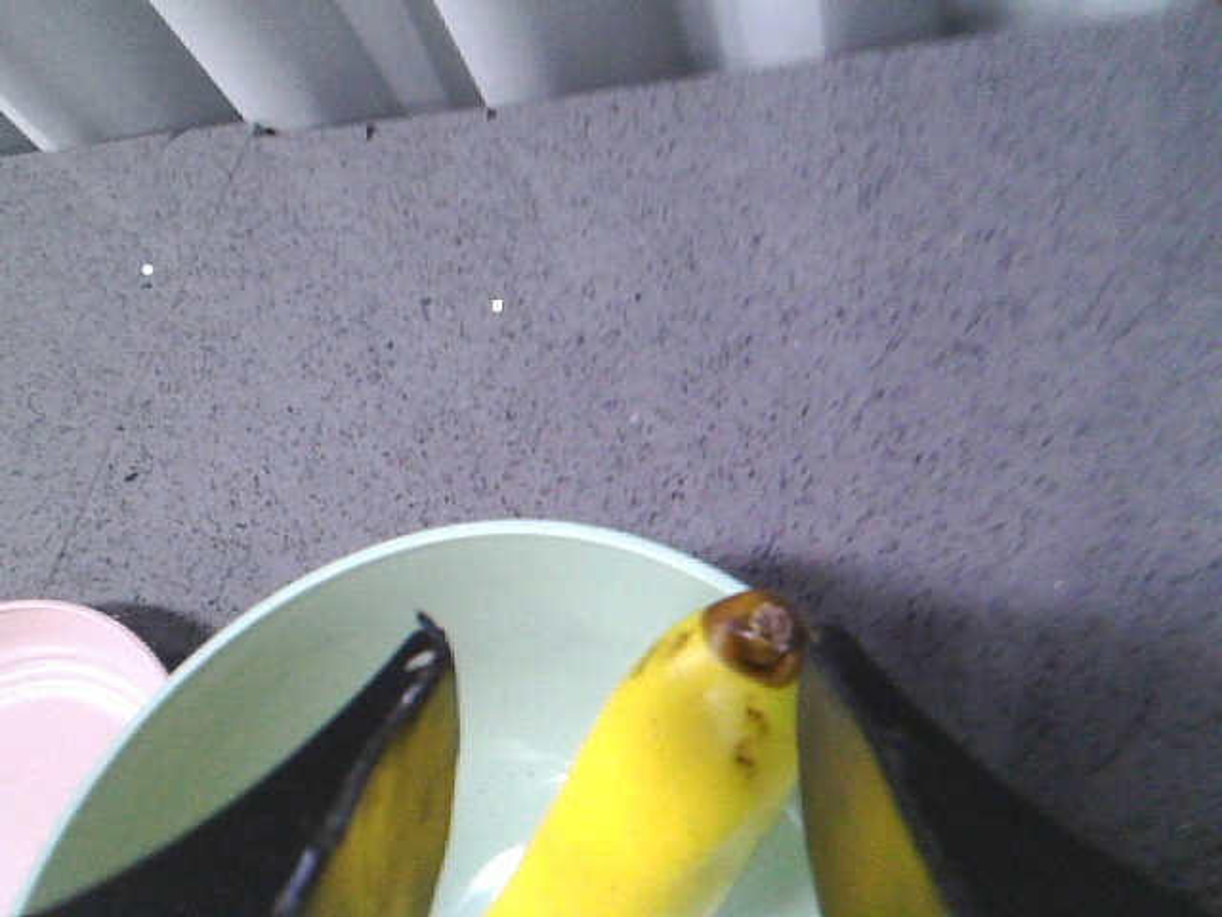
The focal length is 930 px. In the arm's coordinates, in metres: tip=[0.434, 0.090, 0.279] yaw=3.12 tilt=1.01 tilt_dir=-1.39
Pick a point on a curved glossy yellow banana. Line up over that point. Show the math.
Curved glossy yellow banana: pixel (684, 768)
Spot straight below the gripper: (717, 793)
Gap right in the picture ≈ -0.005 m
Gap up in the picture ≈ 0.004 m
Picture right, in the arm's axes = (cos(yaw), sin(yaw)) = (cos(3.12), sin(3.12)) = (-1.000, 0.022)
Picture up, in the arm's axes = (-sin(yaw), cos(yaw)) = (-0.022, -1.000)
Move = gap right × picture right + gap up × picture up = -0.005 × (-1.000, 0.022) + 0.004 × (-0.022, -1.000) = (0.005, -0.004) m
Target = tip + move = (0.434, 0.090) + (0.005, -0.004) = (0.439, 0.086) m
Distance to move = √(0.005² + (-0.004)²) = 0.006 m
Lined up before moving (within 0.02 m)? 0.006 < 0.02, so yes
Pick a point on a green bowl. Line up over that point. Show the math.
Green bowl: pixel (548, 610)
Spot straight below the gripper: (717, 793)
Gap right in the picture ≈ -0.043 m
Gap up in the picture ≈ 0.052 m
Picture right, in the arm's axes = (cos(yaw), sin(yaw)) = (cos(3.12), sin(3.12)) = (-1.000, 0.022)
Picture up, in the arm's axes = (-sin(yaw), cos(yaw)) = (-0.022, -1.000)
Move = gap right × picture right + gap up × picture up = -0.043 × (-1.000, 0.022) + 0.052 × (-0.022, -1.000) = (0.042, -0.053) m
Target = tip + move = (0.434, 0.090) + (0.042, -0.053) = (0.476, 0.037) m
Distance to move = √(0.042² + (-0.053)²) = 0.068 m
Lined up before moving (within 0.02 m)? 0.068 ≥ 0.02, so no
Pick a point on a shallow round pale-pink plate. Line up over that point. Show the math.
Shallow round pale-pink plate: pixel (79, 677)
Spot straight below the gripper: (717, 793)
Gap right in the picture ≈ -0.230 m
Gap up in the picture ≈ 0.079 m
Picture right, in the arm's axes = (cos(yaw), sin(yaw)) = (cos(3.12), sin(3.12)) = (-1.000, 0.022)
Picture up, in the arm's axes = (-sin(yaw), cos(yaw)) = (-0.022, -1.000)
Move = gap right × picture right + gap up × picture up = -0.230 × (-1.000, 0.022) + 0.079 × (-0.022, -1.000) = (0.228, -0.084) m
Target = tip + move = (0.434, 0.090) + (0.228, -0.084) = (0.662, 0.006) m
Distance to move = √(0.228² + (-0.084)²) = 0.243 m
Lined up before moving (within 0.02 m)? 0.243 ≥ 0.02, so no
